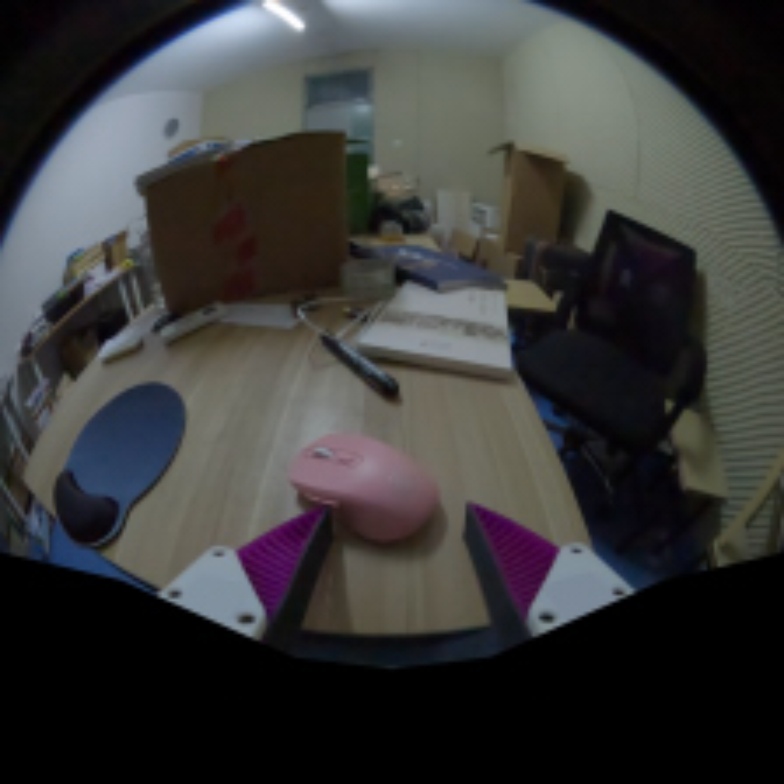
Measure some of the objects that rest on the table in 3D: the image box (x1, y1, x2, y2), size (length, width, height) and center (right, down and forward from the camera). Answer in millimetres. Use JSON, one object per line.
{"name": "pink computer mouse", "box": [290, 434, 438, 542], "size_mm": [100, 56, 34], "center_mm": [-21, 66, 203]}

